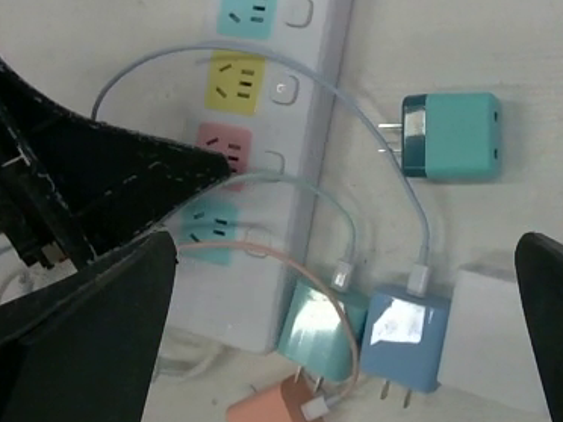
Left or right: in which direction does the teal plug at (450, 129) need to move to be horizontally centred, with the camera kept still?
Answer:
left
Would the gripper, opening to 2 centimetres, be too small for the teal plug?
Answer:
Yes.
